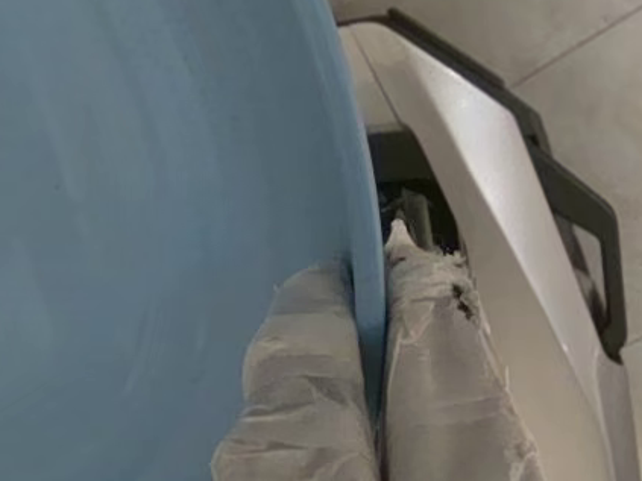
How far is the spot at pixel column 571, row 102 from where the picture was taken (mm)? 1107 millimeters from the camera.
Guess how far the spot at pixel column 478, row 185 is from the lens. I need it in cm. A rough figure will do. Somewhere near 89 centimeters.
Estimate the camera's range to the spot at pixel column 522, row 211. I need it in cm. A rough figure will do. 91 centimeters or so.
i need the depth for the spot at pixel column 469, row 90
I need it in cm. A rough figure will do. Close to 91 centimeters.
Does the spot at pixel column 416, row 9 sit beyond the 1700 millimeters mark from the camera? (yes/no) no
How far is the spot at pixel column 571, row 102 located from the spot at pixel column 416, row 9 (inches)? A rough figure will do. Roughly 8 inches in a straight line.
